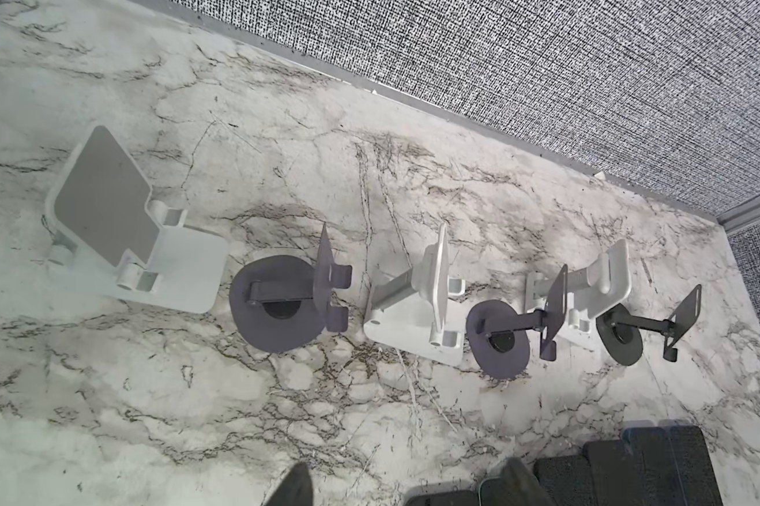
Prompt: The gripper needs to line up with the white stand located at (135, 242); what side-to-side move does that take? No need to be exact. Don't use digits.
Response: left eighteen centimetres

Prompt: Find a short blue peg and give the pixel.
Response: short blue peg not visible

